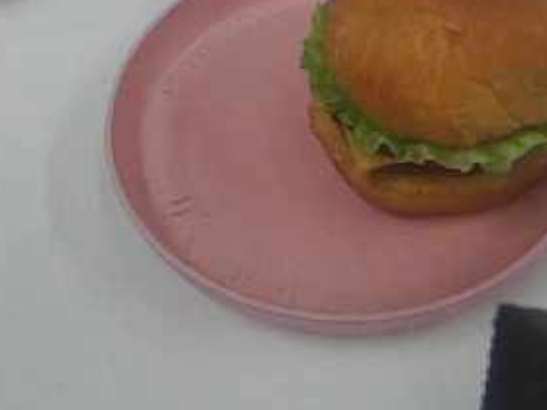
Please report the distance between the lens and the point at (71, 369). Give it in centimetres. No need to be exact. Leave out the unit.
39
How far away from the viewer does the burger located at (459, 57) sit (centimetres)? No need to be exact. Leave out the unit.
35
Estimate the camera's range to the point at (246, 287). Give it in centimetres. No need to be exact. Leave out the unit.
40
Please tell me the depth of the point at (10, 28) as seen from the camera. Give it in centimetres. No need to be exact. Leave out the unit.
51
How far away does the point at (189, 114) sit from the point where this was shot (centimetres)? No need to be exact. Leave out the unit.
45
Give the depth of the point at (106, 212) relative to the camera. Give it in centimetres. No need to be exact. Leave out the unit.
43
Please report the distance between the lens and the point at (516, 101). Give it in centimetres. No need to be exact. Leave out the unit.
36
